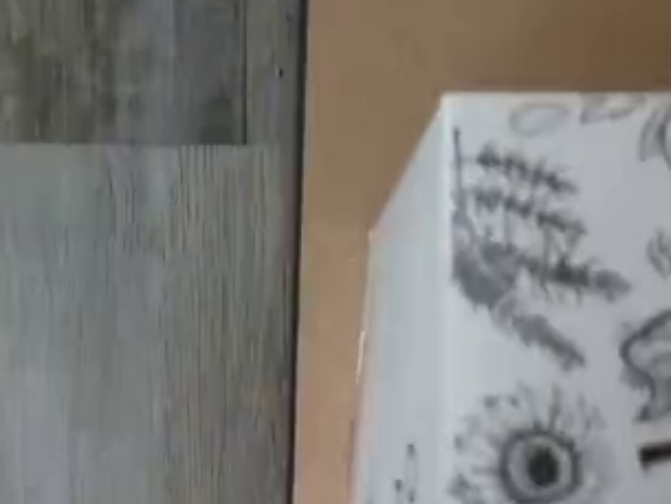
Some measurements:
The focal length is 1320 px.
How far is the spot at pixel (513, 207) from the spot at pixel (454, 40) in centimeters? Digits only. 19.1
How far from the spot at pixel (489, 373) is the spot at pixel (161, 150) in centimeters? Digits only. 26.8
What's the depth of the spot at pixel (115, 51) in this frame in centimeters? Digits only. 38.2
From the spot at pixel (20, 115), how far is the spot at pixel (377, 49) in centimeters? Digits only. 12.2
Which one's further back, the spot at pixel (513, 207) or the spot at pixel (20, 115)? spot at pixel (20, 115)
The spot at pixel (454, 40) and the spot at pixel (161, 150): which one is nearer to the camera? spot at pixel (454, 40)
